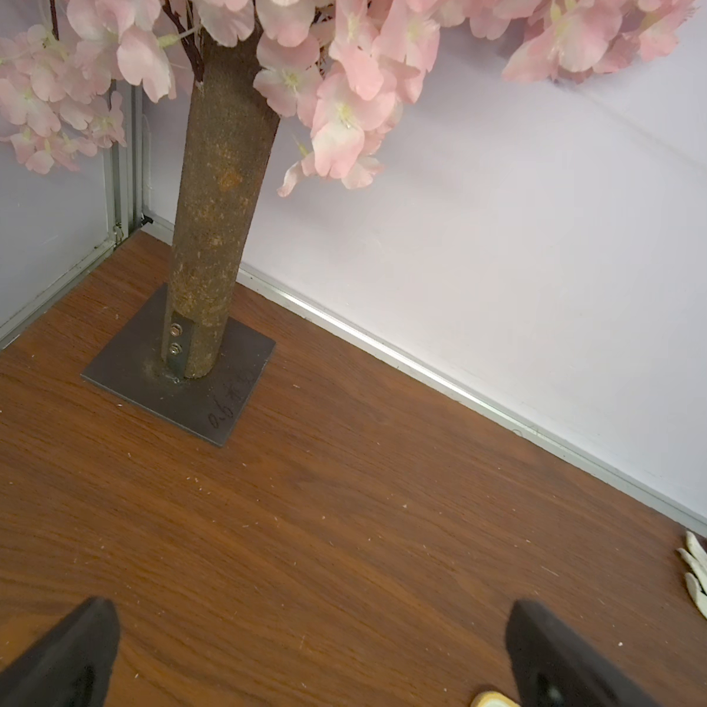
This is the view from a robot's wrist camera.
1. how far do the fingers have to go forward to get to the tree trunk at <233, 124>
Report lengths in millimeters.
190 mm.
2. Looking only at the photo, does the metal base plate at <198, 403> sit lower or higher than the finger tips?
The metal base plate at <198, 403> is higher in the photo.
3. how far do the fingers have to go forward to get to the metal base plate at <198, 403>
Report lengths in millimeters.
271 mm.
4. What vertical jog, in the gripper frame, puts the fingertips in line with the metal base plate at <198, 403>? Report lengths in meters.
Move the gripper 0.106 m down.
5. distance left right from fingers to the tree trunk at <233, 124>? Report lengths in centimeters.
Approximately 4.2 cm to the left.
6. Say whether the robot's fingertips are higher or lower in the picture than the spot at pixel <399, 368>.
In the picture, the robot's fingertips appear lower than the spot at pixel <399, 368>.
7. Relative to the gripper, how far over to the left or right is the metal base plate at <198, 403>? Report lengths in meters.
Close to 0.109 m to the left.
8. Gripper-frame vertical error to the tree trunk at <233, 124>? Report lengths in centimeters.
It's 10.7 cm up.
